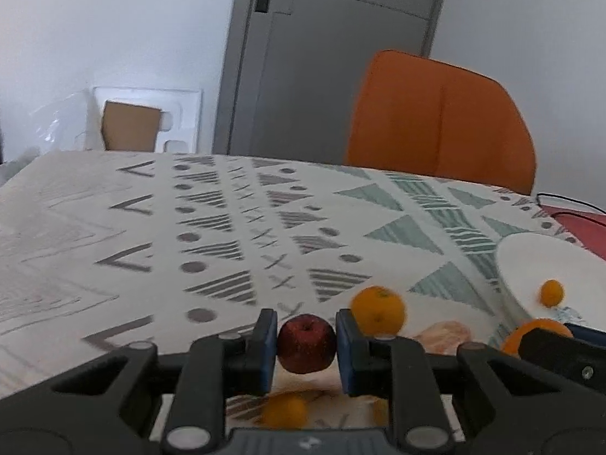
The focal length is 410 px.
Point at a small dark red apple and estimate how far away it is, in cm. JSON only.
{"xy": [307, 339], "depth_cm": 12.3}
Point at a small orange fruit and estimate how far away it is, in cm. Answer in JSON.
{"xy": [377, 307], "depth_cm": 25.5}
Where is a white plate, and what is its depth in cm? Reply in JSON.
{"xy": [602, 300], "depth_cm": 33.6}
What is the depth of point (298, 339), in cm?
12.4
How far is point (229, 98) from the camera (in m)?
1.584
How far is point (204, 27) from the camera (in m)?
1.420
